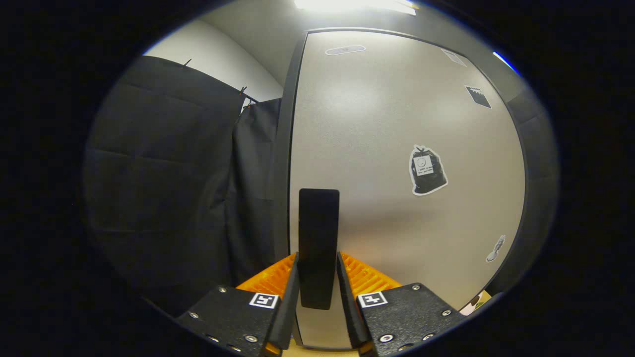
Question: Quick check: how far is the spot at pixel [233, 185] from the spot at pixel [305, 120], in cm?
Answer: around 85.9 cm

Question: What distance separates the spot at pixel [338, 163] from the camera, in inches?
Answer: around 5.8 in

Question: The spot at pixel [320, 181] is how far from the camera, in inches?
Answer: around 5.9 in

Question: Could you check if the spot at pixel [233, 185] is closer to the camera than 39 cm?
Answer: no

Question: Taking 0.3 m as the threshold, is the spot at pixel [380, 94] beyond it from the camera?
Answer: no

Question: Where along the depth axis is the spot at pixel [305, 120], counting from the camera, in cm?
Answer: around 15.6 cm

